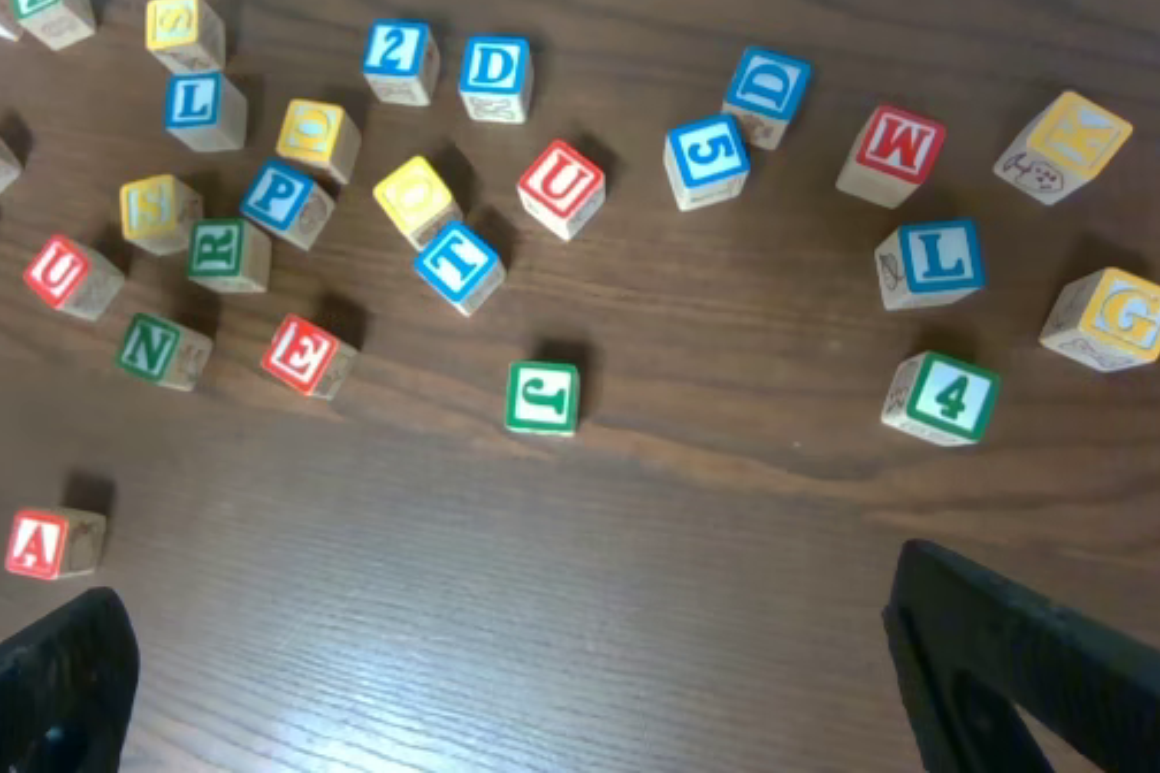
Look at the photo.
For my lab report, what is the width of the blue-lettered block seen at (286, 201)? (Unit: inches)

1.6

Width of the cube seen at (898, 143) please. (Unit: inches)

1.2

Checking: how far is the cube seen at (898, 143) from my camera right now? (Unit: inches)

12.7

